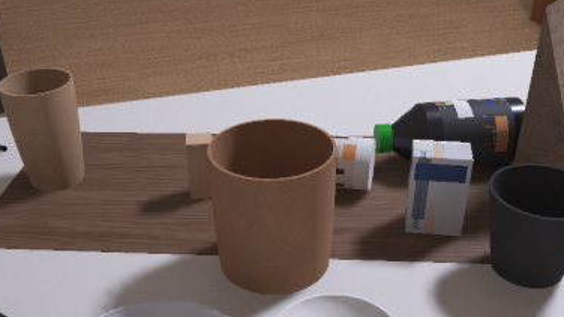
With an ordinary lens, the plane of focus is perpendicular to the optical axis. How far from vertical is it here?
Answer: 29°.
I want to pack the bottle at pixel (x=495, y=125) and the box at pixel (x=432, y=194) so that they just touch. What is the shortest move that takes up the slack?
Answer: 63 mm.
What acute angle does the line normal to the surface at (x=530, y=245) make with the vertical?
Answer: 80°.
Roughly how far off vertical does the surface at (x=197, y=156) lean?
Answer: 0°.
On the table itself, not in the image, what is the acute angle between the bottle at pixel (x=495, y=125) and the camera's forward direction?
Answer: 84°.
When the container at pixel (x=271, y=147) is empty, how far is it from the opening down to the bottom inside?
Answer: 103 mm.
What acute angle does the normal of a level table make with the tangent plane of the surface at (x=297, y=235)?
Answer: 1°.
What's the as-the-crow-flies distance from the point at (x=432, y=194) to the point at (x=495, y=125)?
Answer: 135 mm.
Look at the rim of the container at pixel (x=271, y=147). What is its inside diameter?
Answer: 96 mm.
